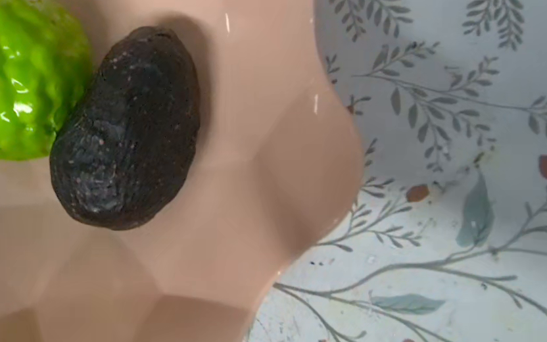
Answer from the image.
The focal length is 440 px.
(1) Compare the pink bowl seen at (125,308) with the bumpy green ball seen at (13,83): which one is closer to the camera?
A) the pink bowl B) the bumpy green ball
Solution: B
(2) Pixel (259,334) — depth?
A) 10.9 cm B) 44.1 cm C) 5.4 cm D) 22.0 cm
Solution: D
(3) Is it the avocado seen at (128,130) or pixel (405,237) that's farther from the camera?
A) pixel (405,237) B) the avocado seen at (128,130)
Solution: A
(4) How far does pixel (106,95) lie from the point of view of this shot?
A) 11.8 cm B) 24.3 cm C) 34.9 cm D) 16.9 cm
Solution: D
